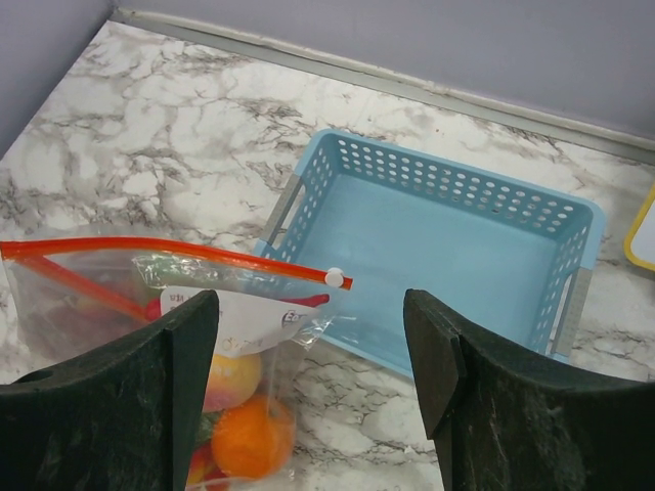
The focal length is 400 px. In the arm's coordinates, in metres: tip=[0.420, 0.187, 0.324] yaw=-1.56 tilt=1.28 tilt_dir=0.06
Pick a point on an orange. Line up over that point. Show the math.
Orange: pixel (253, 437)
Where the gripper would land: (371, 373)
Gap right in the image: about -0.104 m
Gap up in the image: about -0.058 m
Image right, in the arm's axes = (cos(yaw), sin(yaw)) = (cos(-1.56), sin(-1.56)) = (0.011, -1.000)
Image up, in the arm's axes = (-sin(yaw), cos(yaw)) = (1.000, 0.011)
Move = gap right * image right + gap up * image up = -0.104 * (0.011, -1.000) + (-0.058) * (1.000, 0.011) = (-0.059, 0.103) m
Goal = tip + move = (0.420, 0.187) + (-0.059, 0.103) = (0.361, 0.290) m
Distance to move = sqrt((-0.059)^2 + 0.103^2) = 0.119 m
Lined up before moving (within 0.02 m)? 0.119 >= 0.02, so no
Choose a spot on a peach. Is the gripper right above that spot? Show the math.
Peach: pixel (235, 377)
Where the gripper would land: (371, 373)
Gap right in the image: about -0.108 m
Gap up in the image: about -0.010 m
Image right, in the arm's axes = (cos(yaw), sin(yaw)) = (cos(-1.56), sin(-1.56)) = (0.011, -1.000)
Image up, in the arm's axes = (-sin(yaw), cos(yaw)) = (1.000, 0.011)
Move = gap right * image right + gap up * image up = -0.108 * (0.011, -1.000) + (-0.010) * (1.000, 0.011) = (-0.011, 0.108) m
Goal = tip + move = (0.420, 0.187) + (-0.011, 0.108) = (0.409, 0.295) m
Distance to move = sqrt((-0.011)^2 + 0.108^2) = 0.109 m
Lined up (within 0.02 m)? 0.109 >= 0.02, so no
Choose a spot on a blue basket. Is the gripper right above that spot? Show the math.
Blue basket: pixel (504, 248)
Where the gripper would land: (371, 373)
Gap right in the image: about 0.154 m
Gap up in the image: about 0.127 m
Image right, in the arm's axes = (cos(yaw), sin(yaw)) = (cos(-1.56), sin(-1.56)) = (0.011, -1.000)
Image up, in the arm's axes = (-sin(yaw), cos(yaw)) = (1.000, 0.011)
Move = gap right * image right + gap up * image up = 0.154 * (0.011, -1.000) + 0.127 * (1.000, 0.011) = (0.129, -0.153) m
Goal = tip + move = (0.420, 0.187) + (0.129, -0.153) = (0.549, 0.034) m
Distance to move = sqrt(0.129^2 + (-0.153)^2) = 0.200 m
Lined up (within 0.02 m)? 0.200 >= 0.02, so no
